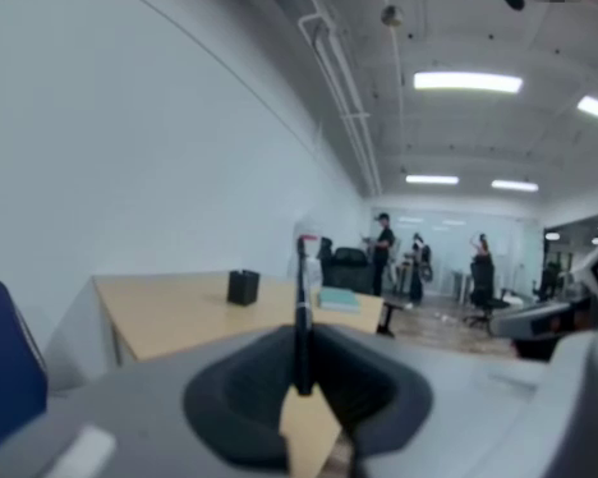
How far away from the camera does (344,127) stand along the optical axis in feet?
10.964

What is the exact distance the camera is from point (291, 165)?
1.869 meters

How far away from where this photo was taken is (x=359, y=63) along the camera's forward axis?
182.1cm

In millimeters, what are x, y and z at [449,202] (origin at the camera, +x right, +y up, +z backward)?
(3956, 929, -4267)

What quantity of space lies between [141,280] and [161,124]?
74.6 centimetres

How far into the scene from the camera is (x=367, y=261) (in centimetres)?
167.4

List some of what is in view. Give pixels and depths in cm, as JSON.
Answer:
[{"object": "marker", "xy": [303, 309], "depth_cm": 12.6}]

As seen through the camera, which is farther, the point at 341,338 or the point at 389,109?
the point at 389,109

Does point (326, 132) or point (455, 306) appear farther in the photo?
point (455, 306)

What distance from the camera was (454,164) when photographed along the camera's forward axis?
4.026 meters

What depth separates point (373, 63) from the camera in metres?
1.793

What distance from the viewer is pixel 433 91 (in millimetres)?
2260

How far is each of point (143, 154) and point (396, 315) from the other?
3.556 meters

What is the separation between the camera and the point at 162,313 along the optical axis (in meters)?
0.468

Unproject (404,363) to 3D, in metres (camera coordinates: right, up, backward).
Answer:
(0.038, -0.045, -0.058)

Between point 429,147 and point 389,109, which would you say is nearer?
point 389,109

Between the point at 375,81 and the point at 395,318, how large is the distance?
12.447ft

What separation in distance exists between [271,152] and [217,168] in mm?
607
